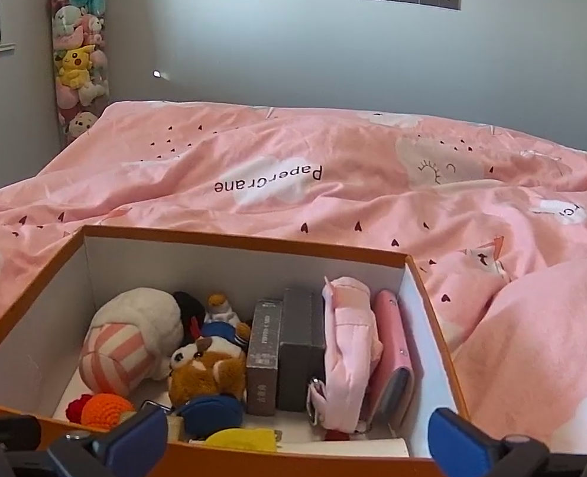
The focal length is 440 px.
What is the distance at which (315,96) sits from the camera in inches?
75.66

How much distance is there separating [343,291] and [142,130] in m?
0.833

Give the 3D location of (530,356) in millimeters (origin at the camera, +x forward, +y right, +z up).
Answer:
(304, 189, -88)

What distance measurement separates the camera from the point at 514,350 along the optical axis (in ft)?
1.033

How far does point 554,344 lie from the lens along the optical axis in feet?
0.992

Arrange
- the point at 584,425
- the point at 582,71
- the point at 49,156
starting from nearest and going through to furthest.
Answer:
the point at 584,425
the point at 582,71
the point at 49,156

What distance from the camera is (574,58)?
1.592m

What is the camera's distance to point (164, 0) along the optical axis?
1796mm

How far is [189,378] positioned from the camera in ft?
0.995

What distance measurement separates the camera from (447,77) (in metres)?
1.791

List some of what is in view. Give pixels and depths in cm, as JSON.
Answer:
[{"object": "grey wall", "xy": [247, 26], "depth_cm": 182.7}]

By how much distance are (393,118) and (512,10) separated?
3.709 feet

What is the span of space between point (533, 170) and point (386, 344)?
2.552ft

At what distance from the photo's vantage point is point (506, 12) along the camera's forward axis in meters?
1.608

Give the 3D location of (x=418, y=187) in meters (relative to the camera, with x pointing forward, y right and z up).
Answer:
(0.796, 0.230, 0.099)

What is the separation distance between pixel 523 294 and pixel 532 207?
0.387 meters

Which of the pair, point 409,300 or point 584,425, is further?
point 409,300

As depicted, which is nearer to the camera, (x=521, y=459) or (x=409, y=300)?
(x=521, y=459)
